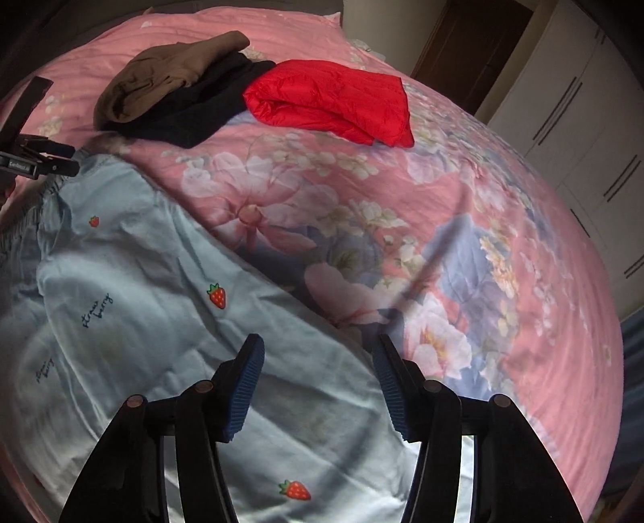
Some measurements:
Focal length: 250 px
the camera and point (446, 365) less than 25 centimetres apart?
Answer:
Yes
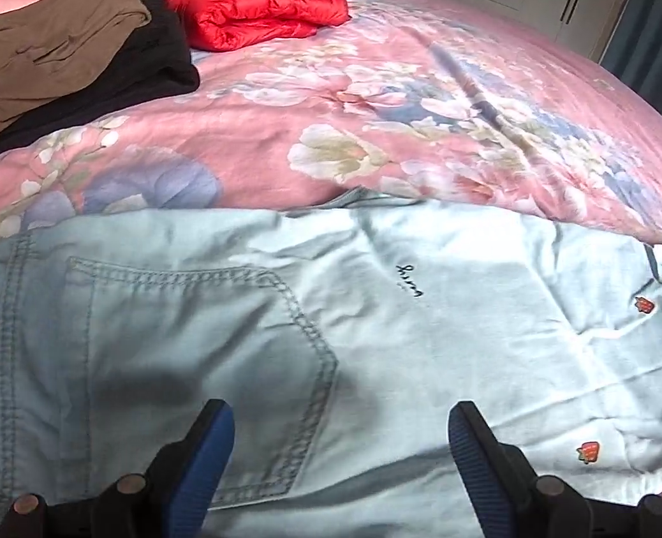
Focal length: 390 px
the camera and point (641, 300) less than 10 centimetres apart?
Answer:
No
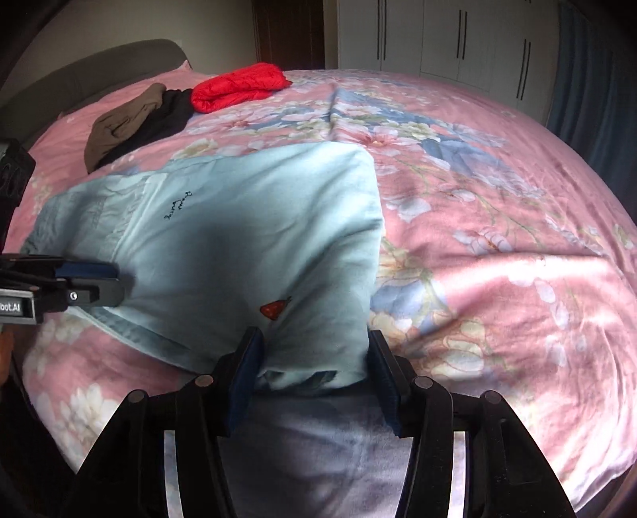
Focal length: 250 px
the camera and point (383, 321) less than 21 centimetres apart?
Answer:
Yes
